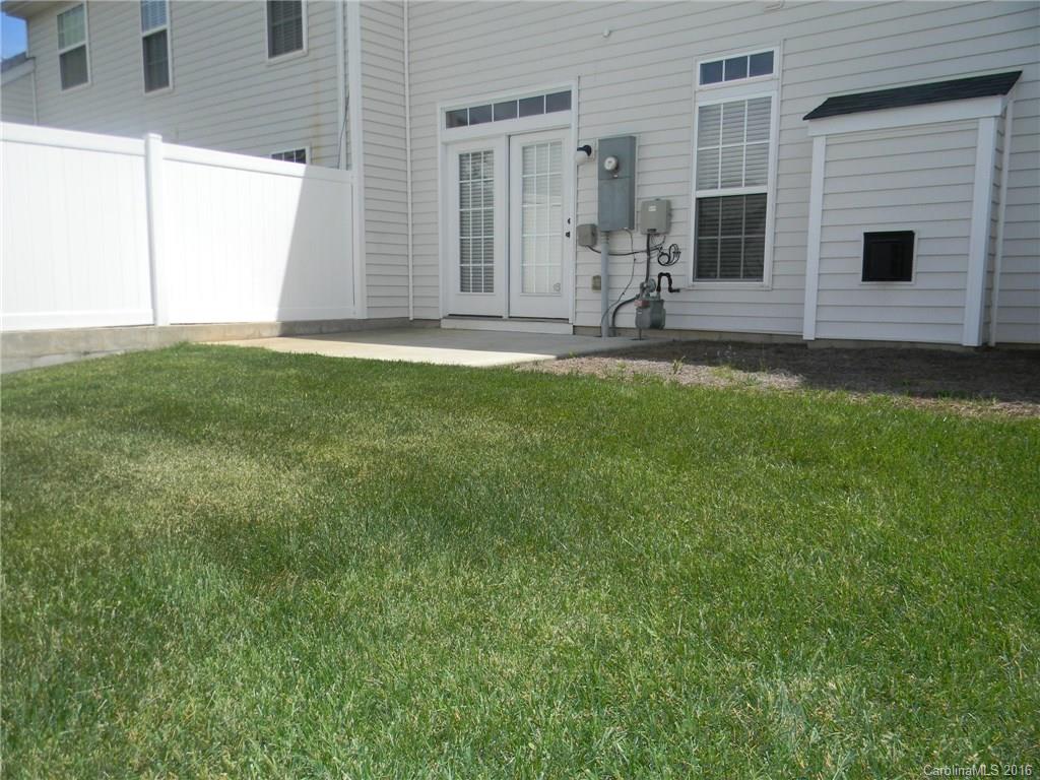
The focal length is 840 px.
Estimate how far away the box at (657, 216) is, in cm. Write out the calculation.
Edge pixels: (655, 198), (655, 235)
Real size ≈ 36.4 cm
Apparent size = 235 − 198 = 37 px
Distance = focal length × real size / apparent size = 840 × 36.4 / 37 = 826.4 cm
